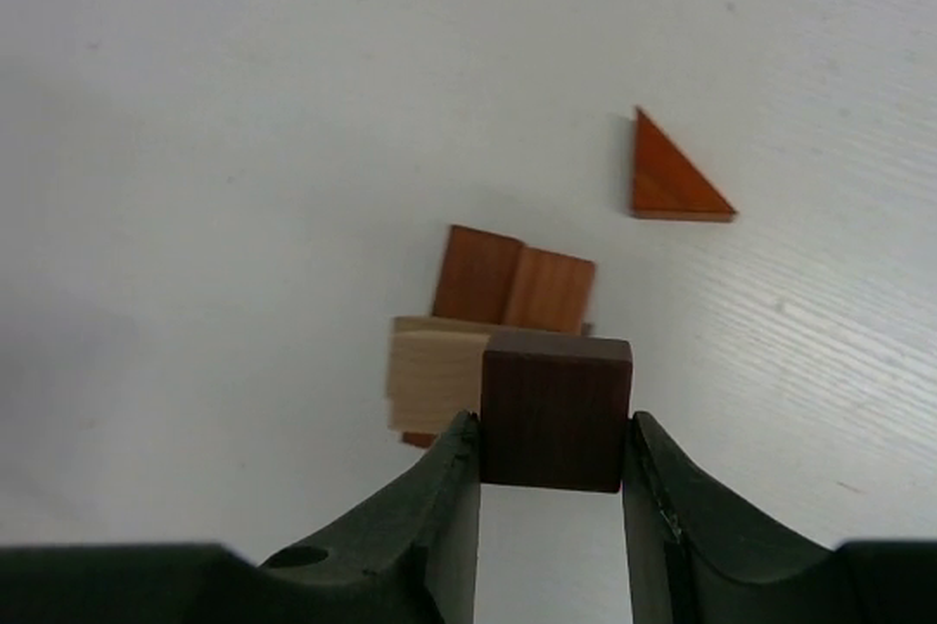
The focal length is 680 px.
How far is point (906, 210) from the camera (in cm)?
27.8
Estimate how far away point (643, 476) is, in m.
0.106
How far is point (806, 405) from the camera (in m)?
0.286
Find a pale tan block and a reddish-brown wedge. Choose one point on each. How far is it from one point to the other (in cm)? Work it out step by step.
Pale tan block: pixel (433, 377), depth ≈ 23.4 cm
Reddish-brown wedge: pixel (669, 173), depth ≈ 26.6 cm
Difference across the image ≈ 11.6 cm
Depth difference = 26.6 - 23.4 = 3.2 cm
Total distance = sqrt(difference across the image^2 + depth difference^2) = sqrt(11.6^2 + 3.2^2) = 12.0 cm
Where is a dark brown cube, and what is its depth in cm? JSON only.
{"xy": [554, 413], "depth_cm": 13.9}
